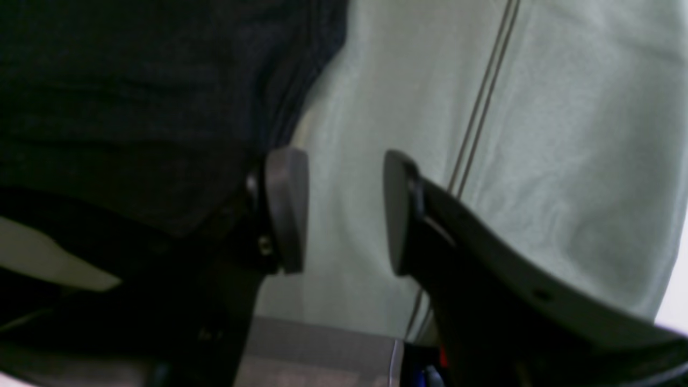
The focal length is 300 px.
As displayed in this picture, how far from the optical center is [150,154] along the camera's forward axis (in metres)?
0.192

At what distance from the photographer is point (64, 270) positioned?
7.46 inches

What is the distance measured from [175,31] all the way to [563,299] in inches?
9.43

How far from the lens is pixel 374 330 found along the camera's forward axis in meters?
0.207

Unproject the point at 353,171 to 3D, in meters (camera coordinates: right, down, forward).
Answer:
(0.006, -0.015, 0.202)

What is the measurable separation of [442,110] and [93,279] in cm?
25.8

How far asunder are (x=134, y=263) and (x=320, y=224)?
0.124 m

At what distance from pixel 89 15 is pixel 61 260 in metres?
0.159

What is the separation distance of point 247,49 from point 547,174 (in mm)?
226

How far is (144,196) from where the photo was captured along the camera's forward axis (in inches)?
7.57

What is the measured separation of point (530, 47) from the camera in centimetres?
20.7

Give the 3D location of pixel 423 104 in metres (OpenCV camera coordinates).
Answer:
(0.055, -0.062, 0.204)

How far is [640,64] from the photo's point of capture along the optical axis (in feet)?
0.696

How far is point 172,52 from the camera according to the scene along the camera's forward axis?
0.191 meters

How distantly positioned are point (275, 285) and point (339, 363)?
7.1 cm

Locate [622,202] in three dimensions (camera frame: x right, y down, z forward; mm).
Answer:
(204, 6, 214)

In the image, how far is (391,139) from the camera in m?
0.203

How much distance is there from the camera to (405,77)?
20.3 centimetres
